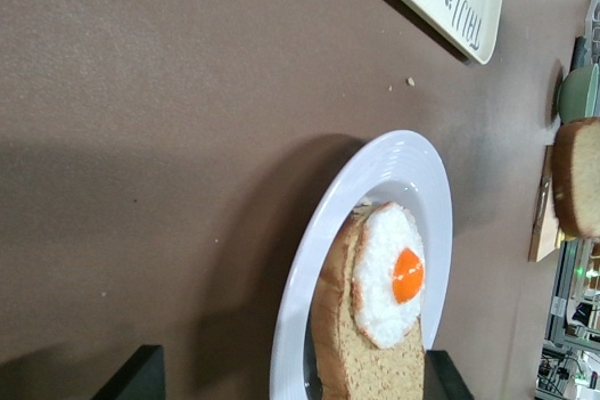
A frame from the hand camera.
Looking at this photo directly, which side of the picture is the plate at column 399, row 168 on, left or right?

right

Would the plate at column 399, row 168 appear on the left or right if this photo were shown mirrored?

left

